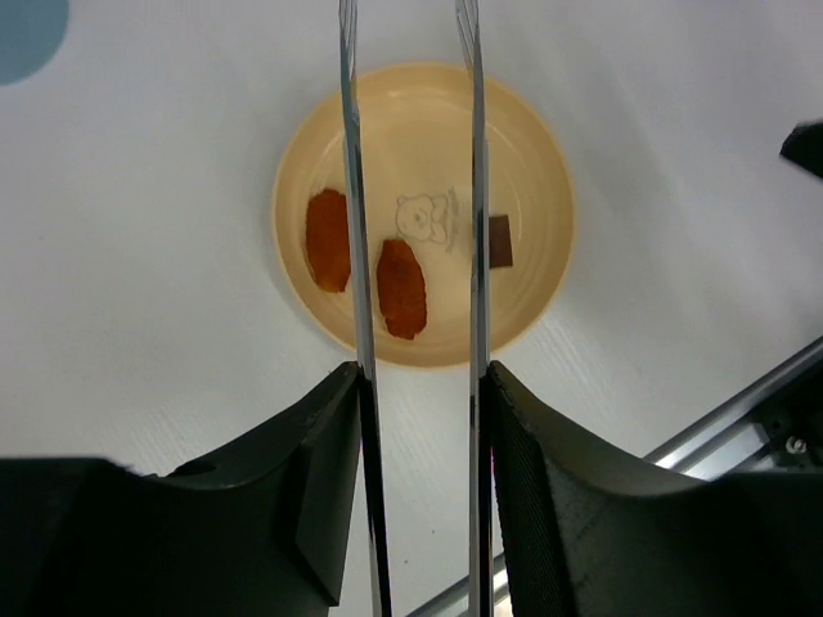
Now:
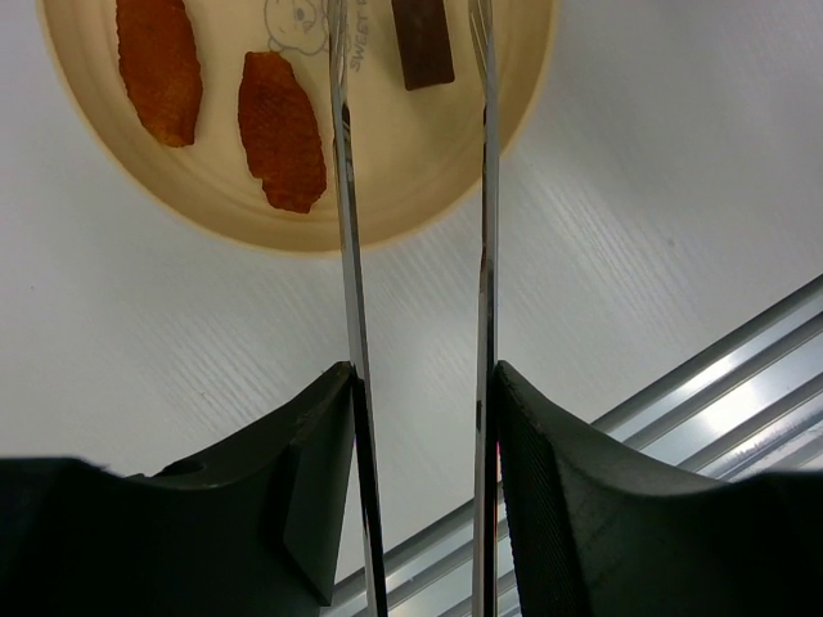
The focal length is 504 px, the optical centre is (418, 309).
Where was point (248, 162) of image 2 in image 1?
[380, 306]
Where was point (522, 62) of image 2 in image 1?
[553, 259]
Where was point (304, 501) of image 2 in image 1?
on the gripper
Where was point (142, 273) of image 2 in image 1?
[288, 373]
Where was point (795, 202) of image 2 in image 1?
[714, 348]
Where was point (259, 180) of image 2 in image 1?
[384, 317]
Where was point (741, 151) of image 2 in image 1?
[680, 315]
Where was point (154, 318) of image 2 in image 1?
hidden
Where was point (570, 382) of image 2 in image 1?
hidden
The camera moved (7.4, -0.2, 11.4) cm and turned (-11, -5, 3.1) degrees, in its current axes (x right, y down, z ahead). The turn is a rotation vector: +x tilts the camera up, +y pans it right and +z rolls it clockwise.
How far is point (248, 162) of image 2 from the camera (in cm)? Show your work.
Match in image 1: (380, 306)
Lens distortion: small
Without the rotation = (380, 306) rotated by (11, 5, -3.1) degrees = (421, 209)
Parallax in x = 421 - 248 = 173 px
Pixels from centre = 421 - 418 = 3 px
Depth = (focal length · move right - pixels from centre · move ahead) / parallax = (504 · 7.4 - 3 · 11.4) / 173 = (3729.6 - 34.2) / 173 = 3695.4 / 173 = 21.4 cm
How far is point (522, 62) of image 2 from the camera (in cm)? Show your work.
Match in image 1: (553, 259)
Lens distortion: small
Without the rotation = (553, 259) rotated by (11, 5, -3.1) degrees = (602, 146)
Parallax in y = 146 - 62 = 84 px
Pixels from centre = 146 - 309 = -163 px
Depth = (focal length · move down - pixels from centre · move ahead) / parallax = (504 · (-0.2) - (-163) · 11.4) / 84 = (-100.8 - (-1858.2)) / 84 = 1757.4 / 84 = 20.9 cm
